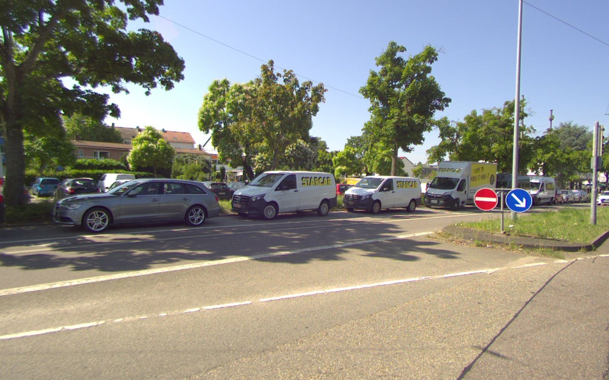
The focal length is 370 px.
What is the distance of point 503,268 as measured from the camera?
689 cm

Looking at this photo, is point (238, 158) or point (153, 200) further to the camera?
point (238, 158)

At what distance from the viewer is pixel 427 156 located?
3030 centimetres

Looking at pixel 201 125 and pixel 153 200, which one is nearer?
pixel 153 200

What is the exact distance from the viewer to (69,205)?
973 centimetres

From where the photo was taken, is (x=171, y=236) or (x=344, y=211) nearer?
(x=171, y=236)

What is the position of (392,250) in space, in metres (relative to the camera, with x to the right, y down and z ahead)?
(1.87, 1.26, 8.03)

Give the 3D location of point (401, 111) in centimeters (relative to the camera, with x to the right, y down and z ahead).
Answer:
(584, -454, 2246)

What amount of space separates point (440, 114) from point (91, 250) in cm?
2745

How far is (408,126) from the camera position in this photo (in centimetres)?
2412

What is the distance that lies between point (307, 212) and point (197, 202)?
20.1ft

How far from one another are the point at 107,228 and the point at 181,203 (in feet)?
7.18

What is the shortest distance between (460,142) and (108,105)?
1027 inches

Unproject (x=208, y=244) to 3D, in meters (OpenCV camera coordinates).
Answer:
(-2.13, 1.16, 8.12)

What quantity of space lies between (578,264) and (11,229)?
13.3 m

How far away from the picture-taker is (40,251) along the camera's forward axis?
6976mm

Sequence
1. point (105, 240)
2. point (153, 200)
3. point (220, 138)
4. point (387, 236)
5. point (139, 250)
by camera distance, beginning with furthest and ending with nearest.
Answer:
point (220, 138) → point (153, 200) → point (387, 236) → point (105, 240) → point (139, 250)

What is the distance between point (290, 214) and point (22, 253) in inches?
397

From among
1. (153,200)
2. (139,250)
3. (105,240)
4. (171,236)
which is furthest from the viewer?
(153,200)

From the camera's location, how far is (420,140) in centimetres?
2740

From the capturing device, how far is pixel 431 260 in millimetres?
7244

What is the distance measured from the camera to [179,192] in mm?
11601

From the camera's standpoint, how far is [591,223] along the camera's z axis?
1361 cm
